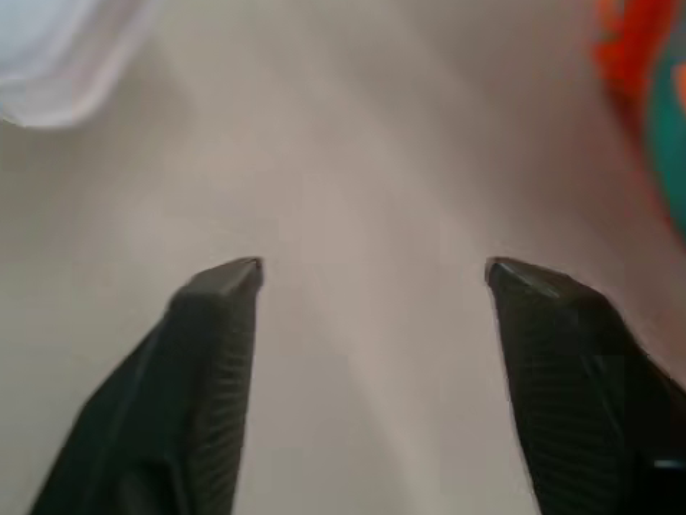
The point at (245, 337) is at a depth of 3.3 in.
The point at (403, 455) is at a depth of 4.9 in.
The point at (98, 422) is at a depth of 2.4 in.
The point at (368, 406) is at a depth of 5.1 in.
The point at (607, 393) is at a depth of 2.5 in.
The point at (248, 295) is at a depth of 3.4 in.
